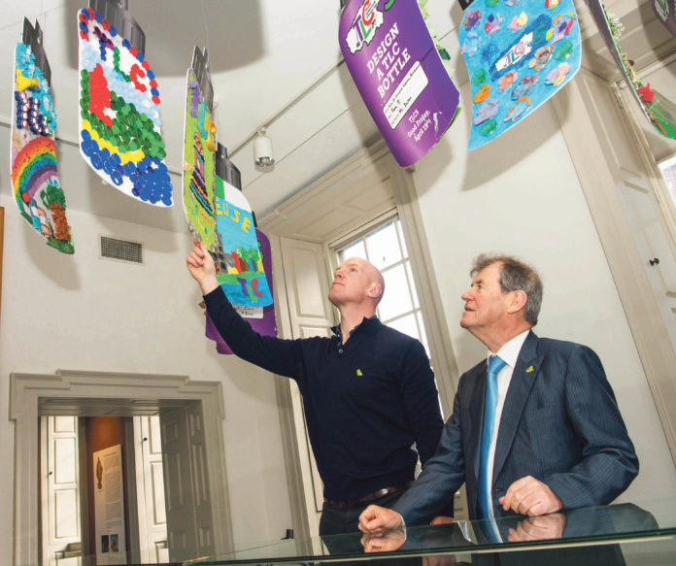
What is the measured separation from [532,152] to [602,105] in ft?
1.53

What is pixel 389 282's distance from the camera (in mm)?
5555

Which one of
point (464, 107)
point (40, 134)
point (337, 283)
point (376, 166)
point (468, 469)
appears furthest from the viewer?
point (376, 166)

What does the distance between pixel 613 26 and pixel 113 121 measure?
1859 mm

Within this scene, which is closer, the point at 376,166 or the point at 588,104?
the point at 588,104

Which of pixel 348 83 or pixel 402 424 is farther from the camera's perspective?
pixel 348 83

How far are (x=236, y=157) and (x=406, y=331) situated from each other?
6.62 feet

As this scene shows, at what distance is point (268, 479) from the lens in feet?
17.2

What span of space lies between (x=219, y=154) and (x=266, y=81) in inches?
64.0

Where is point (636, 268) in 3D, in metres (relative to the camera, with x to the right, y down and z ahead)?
(1.47, -0.07, 3.05)

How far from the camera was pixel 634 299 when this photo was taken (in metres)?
3.04

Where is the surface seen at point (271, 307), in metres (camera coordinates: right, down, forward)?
(-0.33, 0.12, 3.07)

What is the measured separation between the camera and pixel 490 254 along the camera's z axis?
3705mm

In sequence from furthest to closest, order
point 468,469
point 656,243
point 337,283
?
point 656,243 > point 337,283 > point 468,469

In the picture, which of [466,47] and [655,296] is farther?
[655,296]

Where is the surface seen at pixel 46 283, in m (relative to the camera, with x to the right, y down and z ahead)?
(-2.15, 0.00, 4.56)

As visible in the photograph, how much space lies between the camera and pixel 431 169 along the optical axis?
417cm

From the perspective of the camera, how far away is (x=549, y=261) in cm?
343

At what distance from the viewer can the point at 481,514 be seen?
5.59 feet

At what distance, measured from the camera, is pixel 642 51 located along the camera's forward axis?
3502mm

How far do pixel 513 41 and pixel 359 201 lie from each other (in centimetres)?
320

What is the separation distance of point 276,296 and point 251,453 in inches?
54.0

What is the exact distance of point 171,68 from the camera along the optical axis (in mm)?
3689
